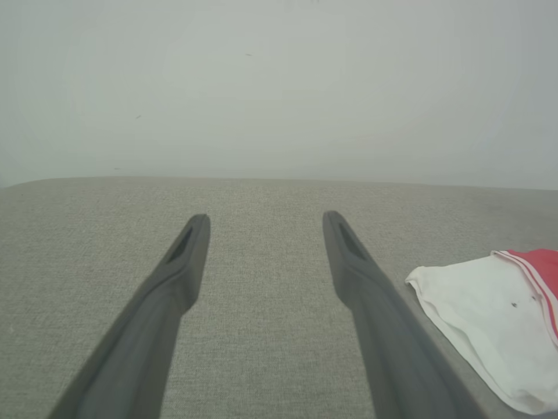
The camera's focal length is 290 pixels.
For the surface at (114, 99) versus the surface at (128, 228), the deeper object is the surface at (114, 99).
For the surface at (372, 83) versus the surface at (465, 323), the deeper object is the surface at (372, 83).
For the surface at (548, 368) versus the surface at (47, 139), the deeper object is the surface at (47, 139).
